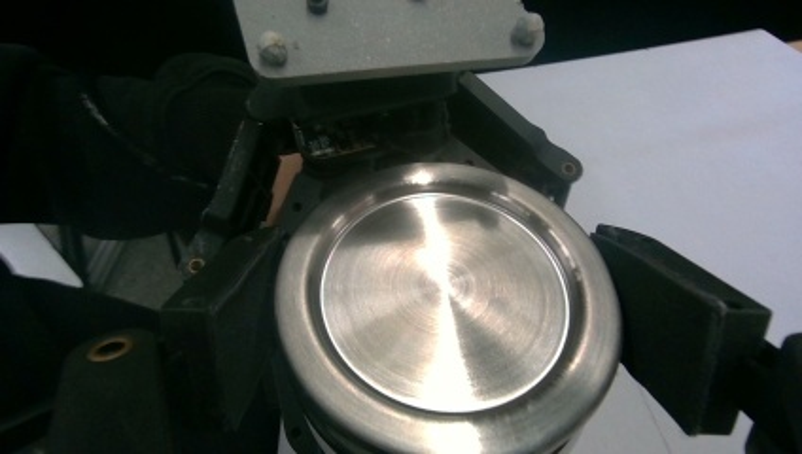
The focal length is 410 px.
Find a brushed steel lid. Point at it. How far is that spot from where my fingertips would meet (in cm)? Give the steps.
Where the fingertips would meet: at (432, 250), depth: about 11.2 cm
Brushed steel lid: at (447, 305), depth: about 7.9 cm
Forward = object depth - fingertip depth = 7.9 - 11.2 = -3.3 cm
Right of the fingertips: about 0.0 cm
Down from the fingertips: about 0.9 cm
Total distance = sqrt(forward^2 + right^2 + down^2) = sqrt((-3.3)^2 + 0.0^2 + 0.9^2) = 3.4 cm
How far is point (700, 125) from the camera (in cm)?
35.5
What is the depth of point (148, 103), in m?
0.248
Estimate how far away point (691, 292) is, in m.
0.068
